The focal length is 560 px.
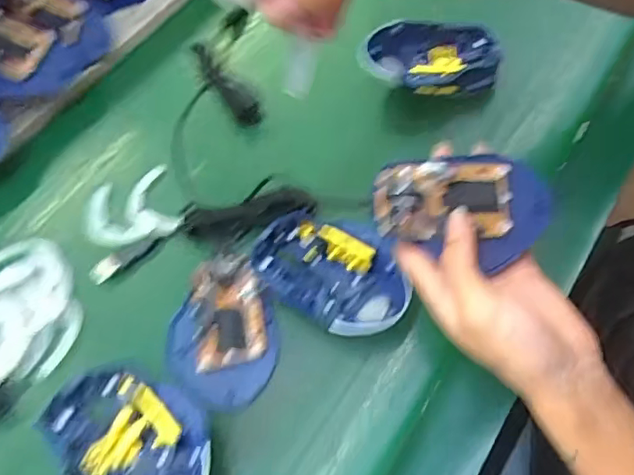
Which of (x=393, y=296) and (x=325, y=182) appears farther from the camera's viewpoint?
(x=325, y=182)

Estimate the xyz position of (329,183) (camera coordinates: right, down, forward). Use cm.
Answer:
(1.4, -4.8, 49.3)

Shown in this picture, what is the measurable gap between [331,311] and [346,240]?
0.05 metres

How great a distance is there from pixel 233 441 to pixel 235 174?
206 mm

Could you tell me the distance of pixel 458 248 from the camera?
12.04 inches

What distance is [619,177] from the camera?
41.6 cm

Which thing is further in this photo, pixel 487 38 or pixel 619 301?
pixel 487 38

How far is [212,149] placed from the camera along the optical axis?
477 millimetres

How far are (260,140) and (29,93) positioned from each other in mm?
188

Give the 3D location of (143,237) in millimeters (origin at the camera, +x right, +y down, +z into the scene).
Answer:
(-128, -1, 464)

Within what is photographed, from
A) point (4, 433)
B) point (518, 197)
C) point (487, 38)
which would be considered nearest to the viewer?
point (518, 197)

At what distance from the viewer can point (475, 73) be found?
45.0 centimetres

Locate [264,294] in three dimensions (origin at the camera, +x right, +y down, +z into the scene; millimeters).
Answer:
(-34, 41, 417)

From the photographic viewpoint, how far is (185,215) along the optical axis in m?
0.45

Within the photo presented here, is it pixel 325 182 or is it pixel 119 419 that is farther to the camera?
pixel 325 182

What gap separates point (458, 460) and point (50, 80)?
0.45m

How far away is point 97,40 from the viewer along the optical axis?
53.6cm

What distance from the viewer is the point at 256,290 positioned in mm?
418

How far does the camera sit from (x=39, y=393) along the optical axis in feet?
1.39

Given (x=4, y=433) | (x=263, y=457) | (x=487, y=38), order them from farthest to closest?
(x=487, y=38) → (x=4, y=433) → (x=263, y=457)

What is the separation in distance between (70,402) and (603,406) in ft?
1.06

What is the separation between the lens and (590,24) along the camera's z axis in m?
0.46

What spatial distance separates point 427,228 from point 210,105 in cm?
23.2
